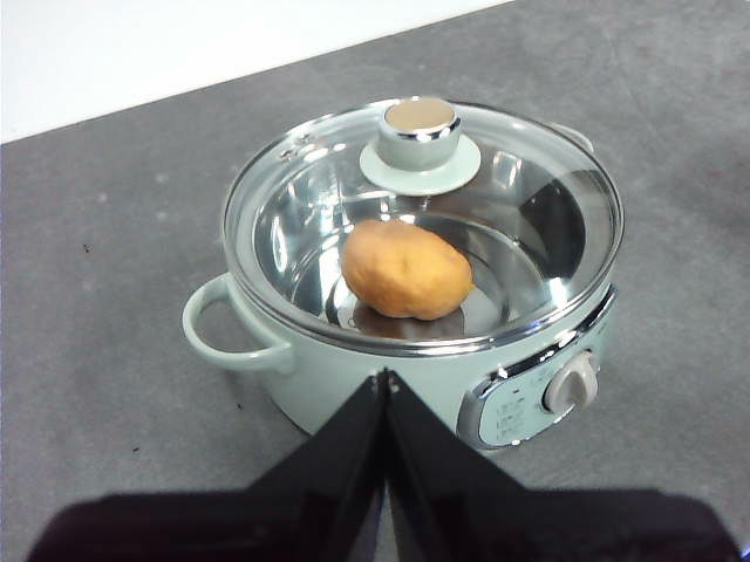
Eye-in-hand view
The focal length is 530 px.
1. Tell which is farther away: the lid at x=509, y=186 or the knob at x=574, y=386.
lid
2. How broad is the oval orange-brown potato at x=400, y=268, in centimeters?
6.3
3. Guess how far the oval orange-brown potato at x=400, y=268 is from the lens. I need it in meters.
0.340
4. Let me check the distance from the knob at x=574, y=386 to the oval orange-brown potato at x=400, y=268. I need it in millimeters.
124
